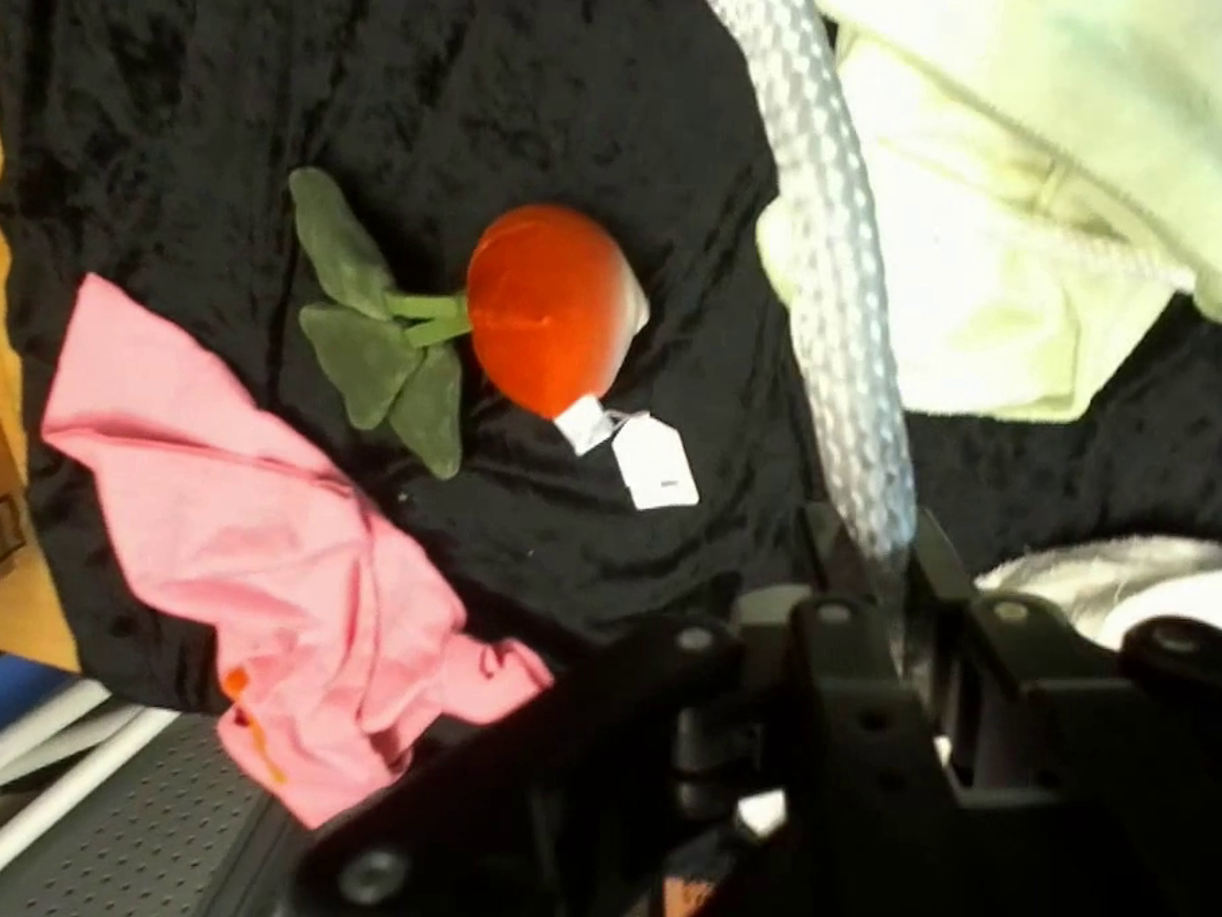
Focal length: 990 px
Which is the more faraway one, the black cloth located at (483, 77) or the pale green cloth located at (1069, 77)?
black cloth
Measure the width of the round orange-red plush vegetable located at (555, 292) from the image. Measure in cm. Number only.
7.1
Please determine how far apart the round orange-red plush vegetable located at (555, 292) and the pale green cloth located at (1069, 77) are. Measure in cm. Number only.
19.2
